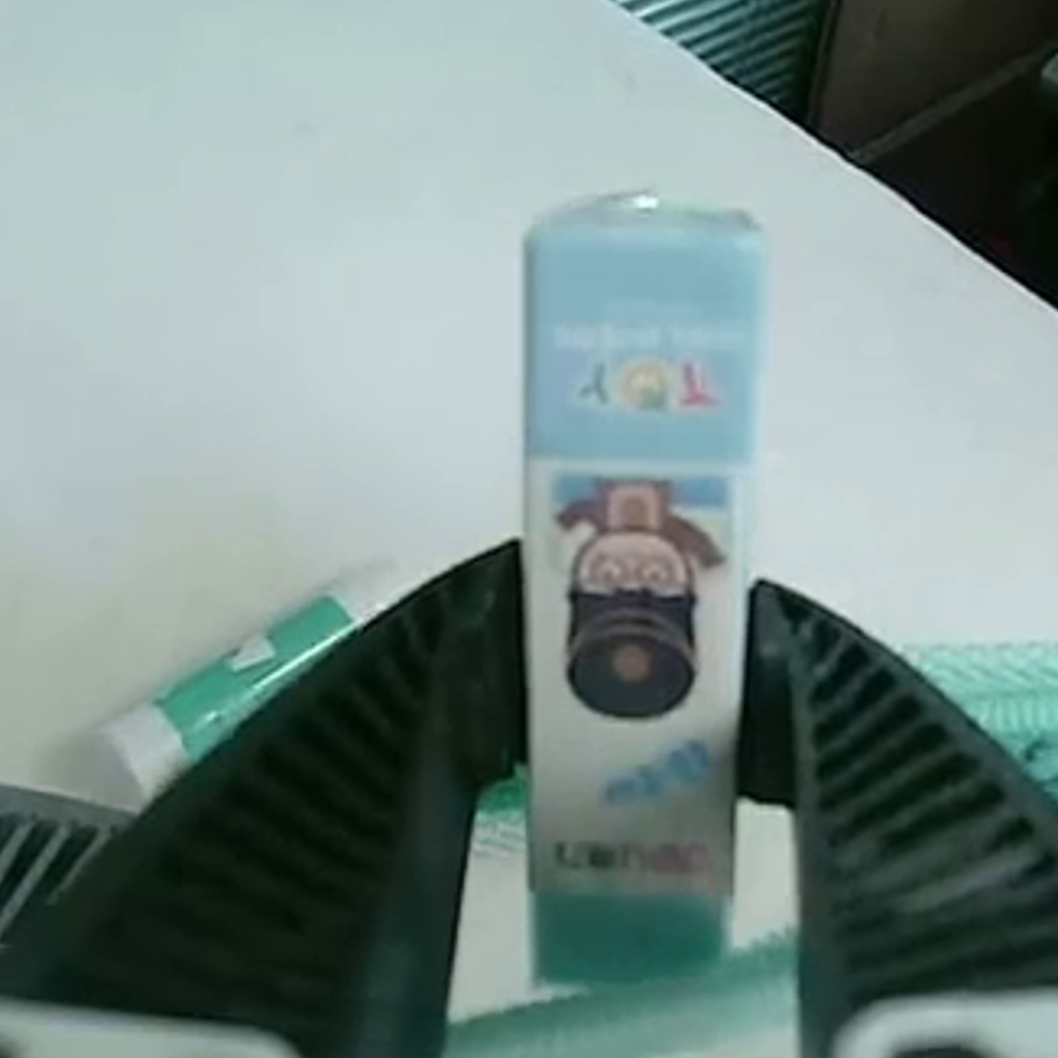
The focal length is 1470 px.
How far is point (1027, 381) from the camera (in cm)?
47.7
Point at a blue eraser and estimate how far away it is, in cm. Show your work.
Location: (644, 378)
Endpoints: (533, 588), (744, 590)
Apparent size = √((744 - 533)² + (590 - 588)²) = 211 px
Physical size ≈ 1.8 cm
Distance = focal length · physical size / apparent size = 1470 · 1.8 / 211 = 12.5 cm
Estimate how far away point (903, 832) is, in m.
0.10
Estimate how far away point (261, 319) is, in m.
0.44
